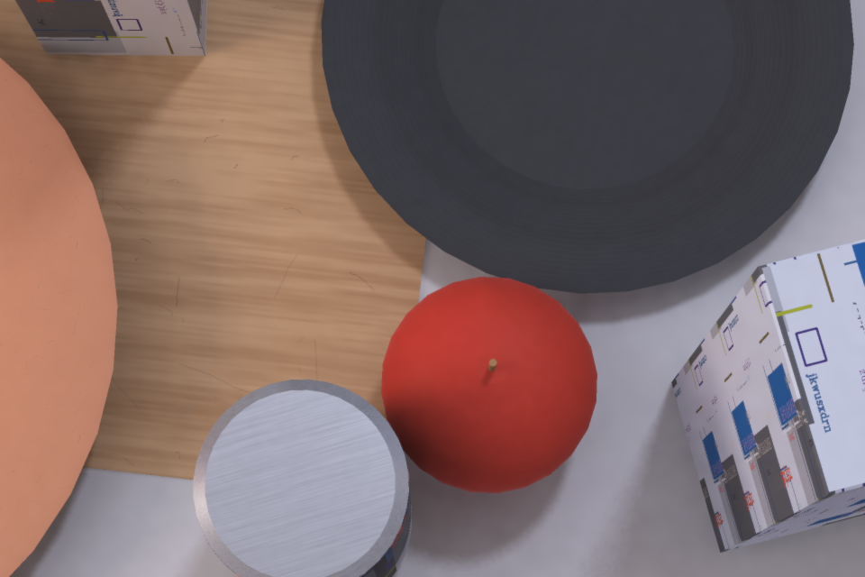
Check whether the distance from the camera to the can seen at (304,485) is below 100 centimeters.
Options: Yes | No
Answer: Yes
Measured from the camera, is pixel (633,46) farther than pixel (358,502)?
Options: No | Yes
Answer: Yes
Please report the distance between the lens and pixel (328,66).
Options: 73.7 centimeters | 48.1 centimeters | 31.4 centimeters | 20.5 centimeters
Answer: 73.7 centimeters
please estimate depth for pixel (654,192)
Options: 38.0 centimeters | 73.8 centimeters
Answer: 73.8 centimeters
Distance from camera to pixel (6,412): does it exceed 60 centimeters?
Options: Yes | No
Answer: Yes
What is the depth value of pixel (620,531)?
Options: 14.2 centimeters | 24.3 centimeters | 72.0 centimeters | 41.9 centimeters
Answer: 72.0 centimeters
